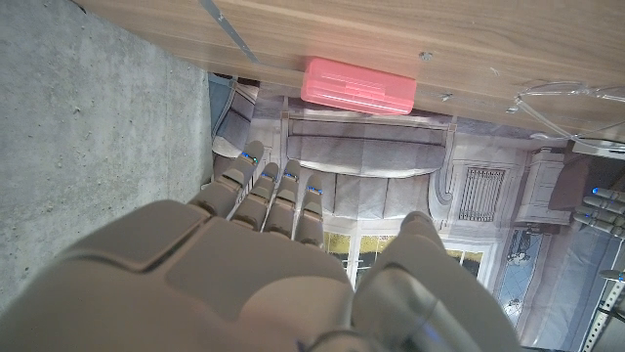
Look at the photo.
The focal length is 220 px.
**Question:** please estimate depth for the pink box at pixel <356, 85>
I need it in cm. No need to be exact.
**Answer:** roughly 38 centimeters

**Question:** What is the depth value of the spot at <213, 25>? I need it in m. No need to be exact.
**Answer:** roughly 0.30 meters

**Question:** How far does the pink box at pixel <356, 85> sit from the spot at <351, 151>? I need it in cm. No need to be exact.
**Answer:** roughly 42 centimeters

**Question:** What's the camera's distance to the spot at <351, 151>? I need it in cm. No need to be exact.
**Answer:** roughly 79 centimeters

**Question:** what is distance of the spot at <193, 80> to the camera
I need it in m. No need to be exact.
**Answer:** roughly 0.66 meters

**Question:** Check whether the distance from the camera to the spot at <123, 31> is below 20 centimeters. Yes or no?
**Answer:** no

